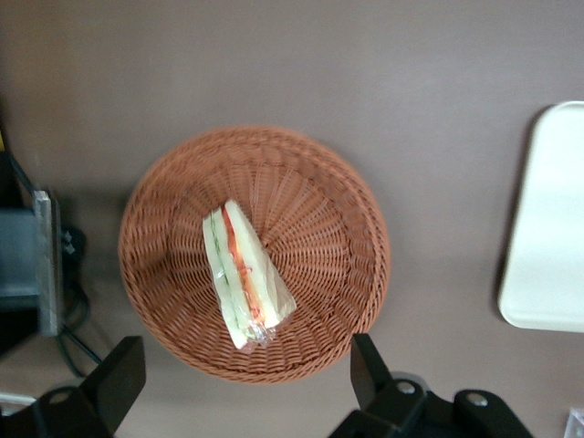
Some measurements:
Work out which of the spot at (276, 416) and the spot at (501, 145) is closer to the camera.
the spot at (501, 145)
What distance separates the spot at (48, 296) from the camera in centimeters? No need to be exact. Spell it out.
thirty-seven centimetres
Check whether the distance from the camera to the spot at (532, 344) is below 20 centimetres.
no
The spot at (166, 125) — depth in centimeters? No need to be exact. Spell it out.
forty centimetres
